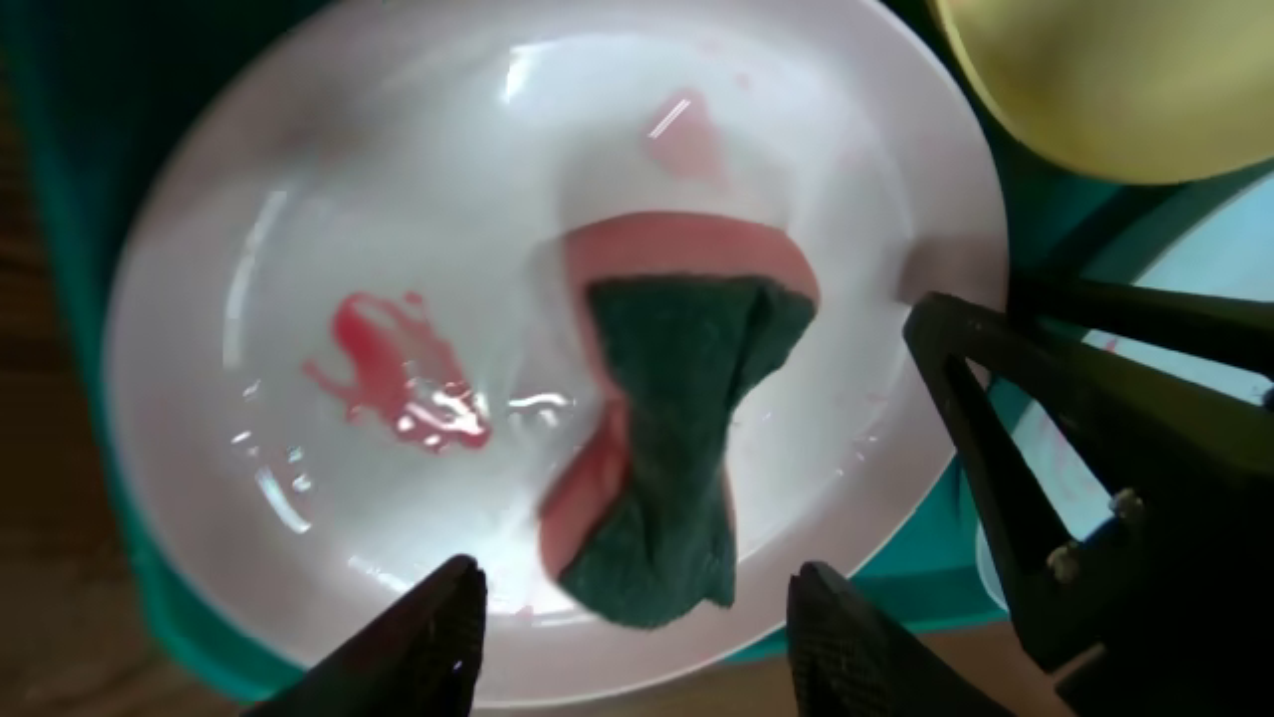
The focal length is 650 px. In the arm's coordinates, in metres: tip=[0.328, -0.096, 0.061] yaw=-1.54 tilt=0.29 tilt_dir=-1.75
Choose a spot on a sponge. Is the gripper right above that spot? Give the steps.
Sponge: pixel (667, 449)
Spot straight below the gripper: (559, 373)
Gap right in the image ≈ 0.016 m
Gap up in the image ≈ -0.002 m
Image right, in the arm's axes = (cos(yaw), sin(yaw)) = (cos(-1.54), sin(-1.54)) = (0.031, -1.000)
Image up, in the arm's axes = (-sin(yaw), cos(yaw)) = (1.000, 0.031)
Move = gap right × image right + gap up × image up = 0.016 × (0.031, -1.000) + (-0.002) × (1.000, 0.031) = (-0.002, -0.016) m
New position = tip + move = (0.328, -0.096) + (-0.002, -0.016) = (0.326, -0.112) m
Distance to move = √((-0.002)² + (-0.016)²) = 0.016 m
Lined up (within 0.02 m)? 0.016 < 0.02, so yes
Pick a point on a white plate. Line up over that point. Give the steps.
White plate: pixel (261, 261)
Spot straight below the gripper: (559, 373)
Gap right in the image ≈ -0.054 m
Gap up in the image ≈ 0.035 m
Image right, in the arm's axes = (cos(yaw), sin(yaw)) = (cos(-1.54), sin(-1.54)) = (0.031, -1.000)
Image up, in the arm's axes = (-sin(yaw), cos(yaw)) = (1.000, 0.031)
Move = gap right × image right + gap up × image up = -0.054 × (0.031, -1.000) + 0.035 × (1.000, 0.031) = (0.033, 0.055) m
New position = tip + move = (0.328, -0.096) + (0.033, 0.055) = (0.361, -0.041) m
Distance to move = √(0.033² + 0.055²) = 0.064 m
Lined up to begin with (within 0.02 m)? 0.064 ≥ 0.02, so no
